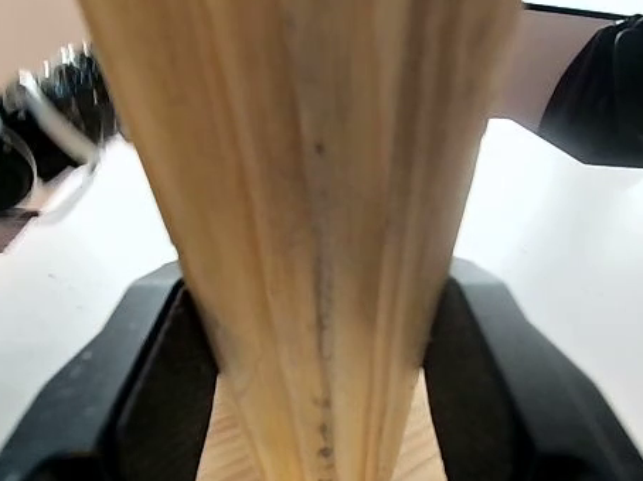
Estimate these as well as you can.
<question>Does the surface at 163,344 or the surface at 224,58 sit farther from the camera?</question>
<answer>the surface at 163,344</answer>
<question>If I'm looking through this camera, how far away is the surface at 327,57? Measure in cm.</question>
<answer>4.3 cm</answer>
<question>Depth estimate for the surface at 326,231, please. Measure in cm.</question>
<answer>5.7 cm</answer>
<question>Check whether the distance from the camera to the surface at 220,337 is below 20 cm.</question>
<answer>yes</answer>
